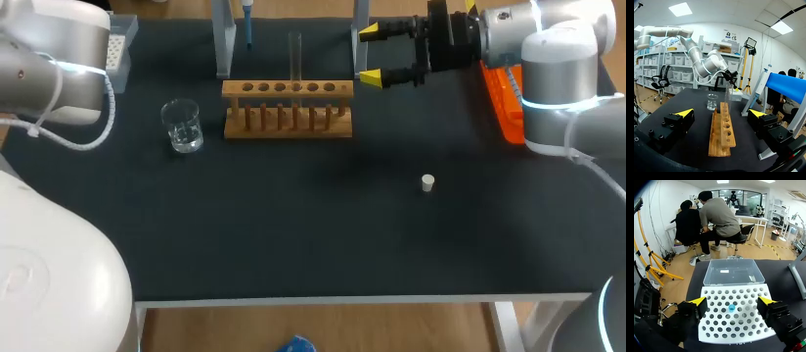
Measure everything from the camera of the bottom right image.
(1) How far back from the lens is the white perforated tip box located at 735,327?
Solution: The white perforated tip box located at 735,327 sits about 0.085 meters away.
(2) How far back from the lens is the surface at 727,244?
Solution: The surface at 727,244 sits about 1.711 meters away.
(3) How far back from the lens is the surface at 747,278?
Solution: The surface at 747,278 sits about 0.197 meters away.
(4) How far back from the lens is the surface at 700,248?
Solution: The surface at 700,248 sits about 1.849 meters away.
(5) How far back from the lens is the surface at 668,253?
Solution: The surface at 668,253 sits about 1.794 meters away.
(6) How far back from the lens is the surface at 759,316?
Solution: The surface at 759,316 sits about 0.090 meters away.
